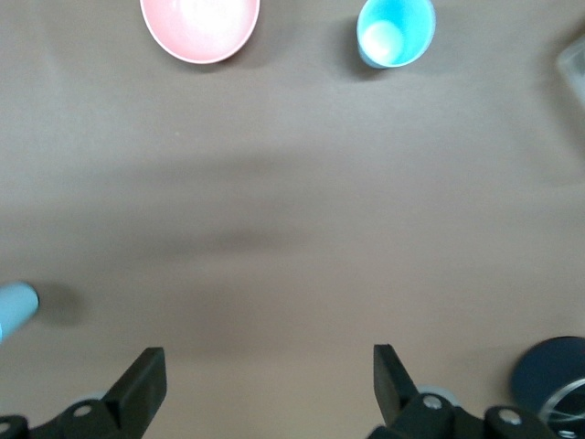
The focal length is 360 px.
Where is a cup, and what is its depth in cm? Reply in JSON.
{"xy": [395, 27], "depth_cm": 43.5}
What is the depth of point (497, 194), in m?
0.480
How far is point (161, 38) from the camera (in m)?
0.427
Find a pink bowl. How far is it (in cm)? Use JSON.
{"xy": [197, 31], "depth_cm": 44.7}
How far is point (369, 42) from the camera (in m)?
0.444
